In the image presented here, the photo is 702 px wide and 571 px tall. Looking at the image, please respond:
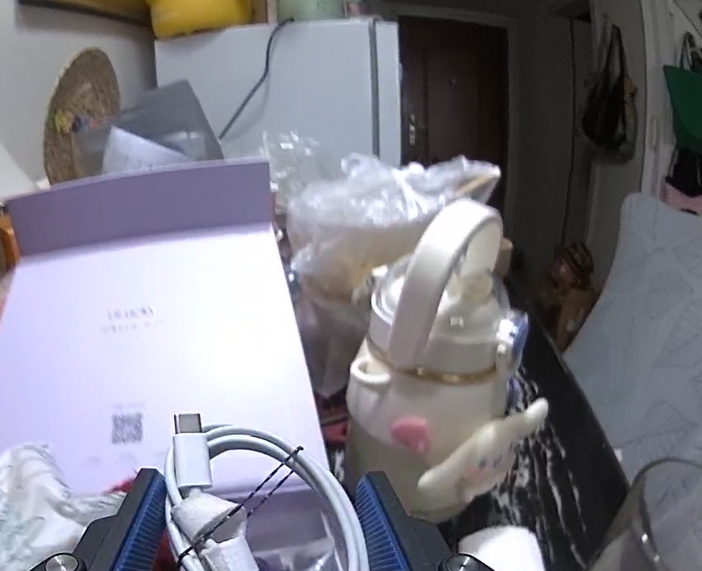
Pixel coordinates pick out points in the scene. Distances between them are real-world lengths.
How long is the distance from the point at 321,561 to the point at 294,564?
0.015 m

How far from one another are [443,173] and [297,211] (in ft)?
0.406

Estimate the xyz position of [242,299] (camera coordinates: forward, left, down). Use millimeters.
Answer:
(297, 74, 9)

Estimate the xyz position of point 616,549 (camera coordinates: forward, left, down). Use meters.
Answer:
(0.146, -0.128, 0.107)

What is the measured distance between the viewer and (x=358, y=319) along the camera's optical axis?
356 mm

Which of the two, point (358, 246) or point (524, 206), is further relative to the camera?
point (524, 206)

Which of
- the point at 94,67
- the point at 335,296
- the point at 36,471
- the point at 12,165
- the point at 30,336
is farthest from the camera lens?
the point at 94,67

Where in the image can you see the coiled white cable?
(265, 540)

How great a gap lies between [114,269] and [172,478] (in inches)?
9.60

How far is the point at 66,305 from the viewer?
269 mm

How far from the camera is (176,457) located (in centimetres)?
10.8

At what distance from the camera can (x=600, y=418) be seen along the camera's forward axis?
0.601 meters

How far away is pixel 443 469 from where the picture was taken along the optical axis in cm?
20.2

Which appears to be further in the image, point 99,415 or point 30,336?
point 30,336

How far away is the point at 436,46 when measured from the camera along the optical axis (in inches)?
125.82

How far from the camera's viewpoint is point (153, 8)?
29.27 inches

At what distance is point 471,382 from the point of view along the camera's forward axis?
0.704 feet

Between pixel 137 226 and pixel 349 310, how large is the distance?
0.605 ft
